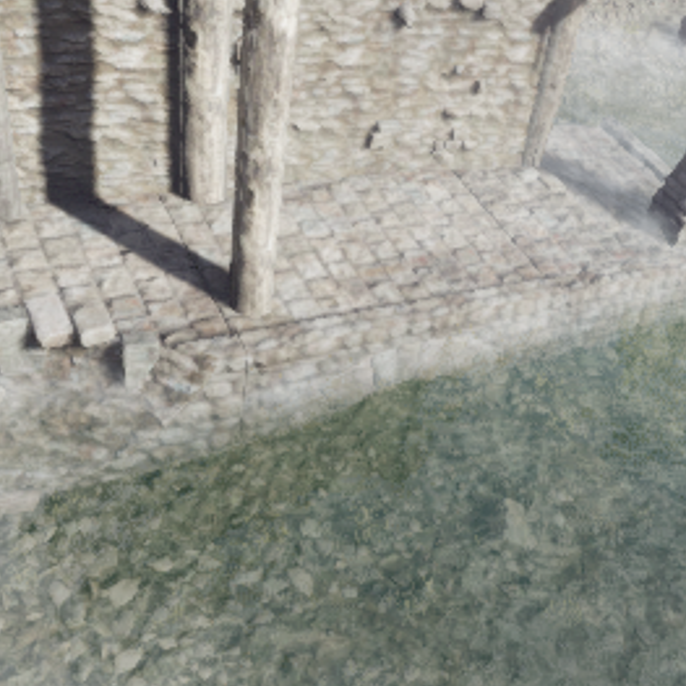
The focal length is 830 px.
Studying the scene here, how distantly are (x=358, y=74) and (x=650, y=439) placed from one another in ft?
18.9

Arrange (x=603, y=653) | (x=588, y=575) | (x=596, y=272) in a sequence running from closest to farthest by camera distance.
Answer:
(x=603, y=653) < (x=588, y=575) < (x=596, y=272)

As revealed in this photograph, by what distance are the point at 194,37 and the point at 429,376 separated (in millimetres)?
4476

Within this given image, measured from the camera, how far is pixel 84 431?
8897 millimetres

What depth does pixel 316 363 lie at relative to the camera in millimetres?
9026

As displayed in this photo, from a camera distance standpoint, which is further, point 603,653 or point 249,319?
point 249,319

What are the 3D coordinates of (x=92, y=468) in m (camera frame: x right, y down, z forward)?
(-2.28, 1.20, 8.74)

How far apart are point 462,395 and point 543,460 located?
4.20ft

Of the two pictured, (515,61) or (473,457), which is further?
(515,61)

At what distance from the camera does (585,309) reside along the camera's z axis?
1047cm

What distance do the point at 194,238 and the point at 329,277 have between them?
153cm

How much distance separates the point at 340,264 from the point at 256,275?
4.91 feet

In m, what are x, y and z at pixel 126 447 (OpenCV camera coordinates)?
(-1.98, 1.01, 8.74)

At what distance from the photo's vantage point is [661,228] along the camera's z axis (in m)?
11.6

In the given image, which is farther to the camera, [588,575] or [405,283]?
[405,283]

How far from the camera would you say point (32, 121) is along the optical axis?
9277mm

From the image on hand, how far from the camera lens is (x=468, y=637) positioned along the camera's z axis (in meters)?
7.91

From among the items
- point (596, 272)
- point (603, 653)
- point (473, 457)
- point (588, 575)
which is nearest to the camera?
point (603, 653)

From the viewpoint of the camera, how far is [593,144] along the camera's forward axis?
13301 millimetres

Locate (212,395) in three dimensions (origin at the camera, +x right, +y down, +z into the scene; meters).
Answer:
(-1.19, 0.52, 8.71)

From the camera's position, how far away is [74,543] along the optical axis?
27.5 feet

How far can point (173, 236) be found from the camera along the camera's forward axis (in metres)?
9.86

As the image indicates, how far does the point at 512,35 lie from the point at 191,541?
7.35 m
